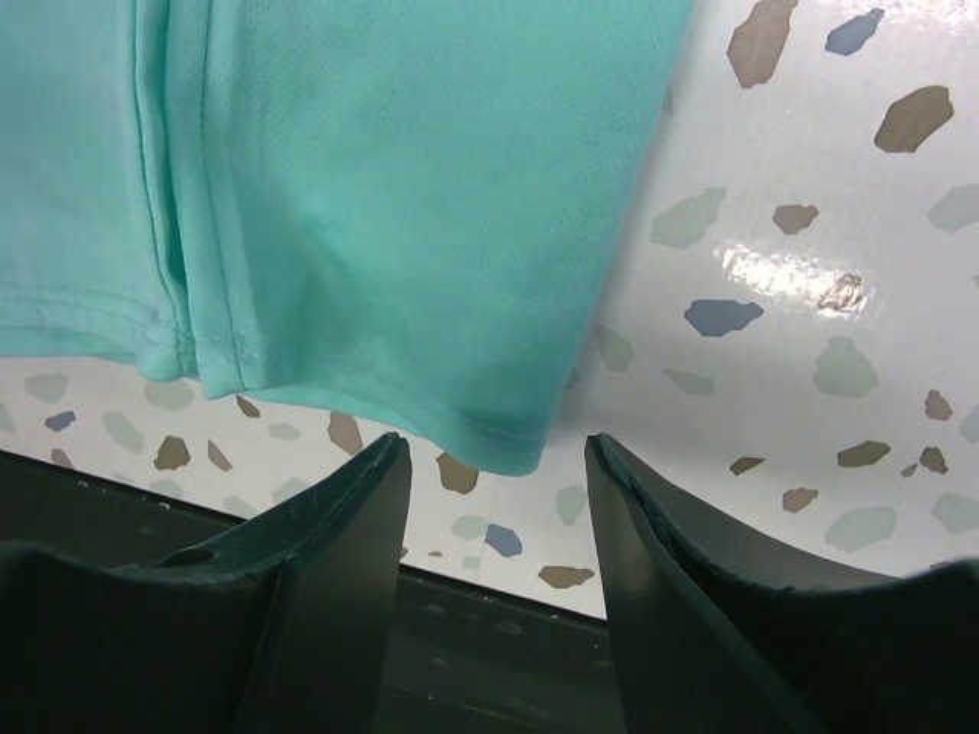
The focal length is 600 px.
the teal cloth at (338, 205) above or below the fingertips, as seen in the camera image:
above
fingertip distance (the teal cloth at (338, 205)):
80 mm
